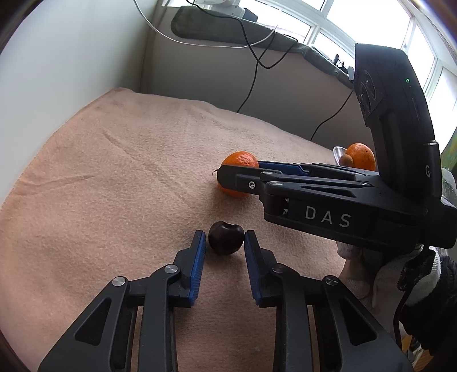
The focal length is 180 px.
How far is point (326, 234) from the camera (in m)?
0.063
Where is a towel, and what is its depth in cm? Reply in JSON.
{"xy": [119, 189], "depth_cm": 12.6}
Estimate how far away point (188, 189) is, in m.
0.149
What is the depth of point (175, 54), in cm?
30.3
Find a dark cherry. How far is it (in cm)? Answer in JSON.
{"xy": [226, 238], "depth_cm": 11.2}
